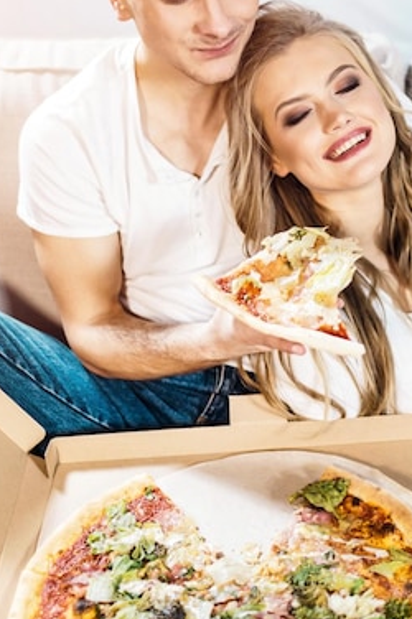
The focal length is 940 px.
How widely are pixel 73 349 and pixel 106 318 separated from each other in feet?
0.26

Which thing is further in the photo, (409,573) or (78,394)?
(78,394)

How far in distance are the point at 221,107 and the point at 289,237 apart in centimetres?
20

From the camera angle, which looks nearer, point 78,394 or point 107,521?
point 107,521

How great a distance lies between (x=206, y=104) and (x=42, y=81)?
1.19 feet

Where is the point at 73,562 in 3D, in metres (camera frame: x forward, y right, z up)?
(1.09, -0.15, -0.29)

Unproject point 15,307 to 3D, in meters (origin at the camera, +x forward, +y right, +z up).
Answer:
(1.63, -0.33, 0.00)

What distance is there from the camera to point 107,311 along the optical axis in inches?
54.5

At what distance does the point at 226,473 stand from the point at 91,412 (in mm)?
330

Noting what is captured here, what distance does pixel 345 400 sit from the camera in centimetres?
128

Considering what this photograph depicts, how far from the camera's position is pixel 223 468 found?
1.16 metres

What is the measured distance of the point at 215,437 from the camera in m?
1.19

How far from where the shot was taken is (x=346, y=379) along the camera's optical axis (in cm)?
128

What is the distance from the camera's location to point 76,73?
1.48 meters

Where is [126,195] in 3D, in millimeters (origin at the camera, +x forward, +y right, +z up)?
(1311, -111, 160)

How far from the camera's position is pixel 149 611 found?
103cm

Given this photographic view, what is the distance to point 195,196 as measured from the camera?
131 centimetres

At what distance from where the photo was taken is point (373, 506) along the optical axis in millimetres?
1094

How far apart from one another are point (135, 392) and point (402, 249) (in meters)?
0.46

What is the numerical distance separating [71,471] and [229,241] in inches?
15.3

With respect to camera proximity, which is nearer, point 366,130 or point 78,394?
point 366,130
